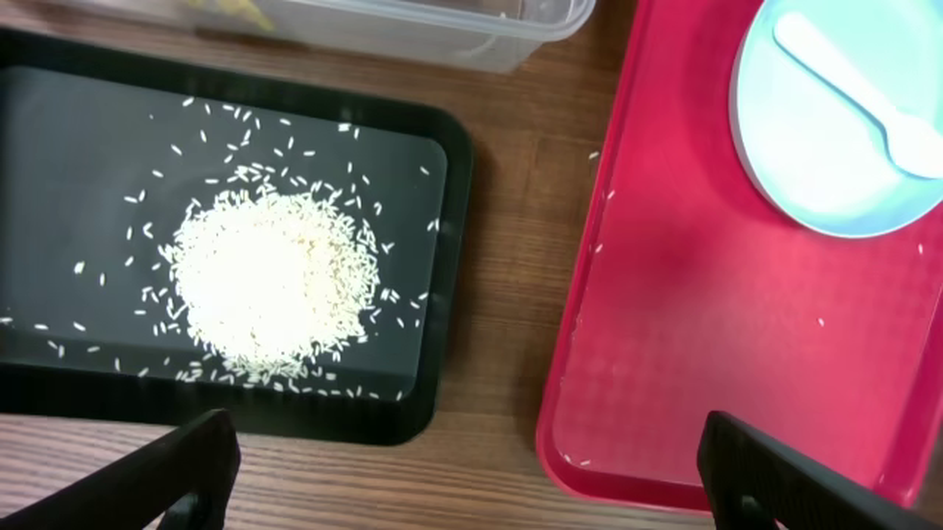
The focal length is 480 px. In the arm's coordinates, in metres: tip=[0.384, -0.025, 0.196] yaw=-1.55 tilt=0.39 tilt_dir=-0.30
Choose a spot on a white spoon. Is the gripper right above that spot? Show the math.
White spoon: pixel (915, 140)
Where the gripper would land: (427, 292)
Gap right in the picture ≈ 0.329 m
Gap up in the picture ≈ 0.102 m
Picture right, in the arm's axes = (cos(yaw), sin(yaw)) = (cos(-1.55), sin(-1.55)) = (0.021, -1.000)
Picture up, in the arm's axes = (-sin(yaw), cos(yaw)) = (1.000, 0.021)
Move = gap right × picture right + gap up × picture up = 0.329 × (0.021, -1.000) + 0.102 × (1.000, 0.021) = (0.109, -0.327) m
New position = tip + move = (0.384, -0.025) + (0.109, -0.327) = (0.493, -0.352) m
Length of the move = √(0.109² + (-0.327)²) = 0.345 m
Lined up (within 0.02 m)? 0.345 ≥ 0.02, so no
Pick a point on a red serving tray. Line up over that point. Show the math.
Red serving tray: pixel (709, 281)
Where the gripper would land: (427, 292)
Gap right in the picture ≈ 0.190 m
Gap up in the picture ≈ 0.005 m
Picture right, in the arm's axes = (cos(yaw), sin(yaw)) = (cos(-1.55), sin(-1.55)) = (0.021, -1.000)
Picture up, in the arm's axes = (-sin(yaw), cos(yaw)) = (1.000, 0.021)
Move = gap right × picture right + gap up × picture up = 0.190 × (0.021, -1.000) + 0.005 × (1.000, 0.021) = (0.009, -0.190) m
New position = tip + move = (0.384, -0.025) + (0.009, -0.190) = (0.393, -0.215) m
Length of the move = √(0.009² + (-0.190)²) = 0.190 m
Already lined up (within 0.02 m)? 0.190 ≥ 0.02, so no
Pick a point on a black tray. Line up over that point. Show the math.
Black tray: pixel (96, 117)
Where the gripper would land: (427, 292)
Gap right in the picture ≈ -0.182 m
Gap up in the picture ≈ 0.099 m
Picture right, in the arm's axes = (cos(yaw), sin(yaw)) = (cos(-1.55), sin(-1.55)) = (0.021, -1.000)
Picture up, in the arm's axes = (-sin(yaw), cos(yaw)) = (1.000, 0.021)
Move = gap right × picture right + gap up × picture up = -0.182 × (0.021, -1.000) + 0.099 × (1.000, 0.021) = (0.095, 0.184) m
New position = tip + move = (0.384, -0.025) + (0.095, 0.184) = (0.479, 0.159) m
Length of the move = √(0.095² + 0.184²) = 0.207 m
Already lined up (within 0.02 m)? 0.207 ≥ 0.02, so no
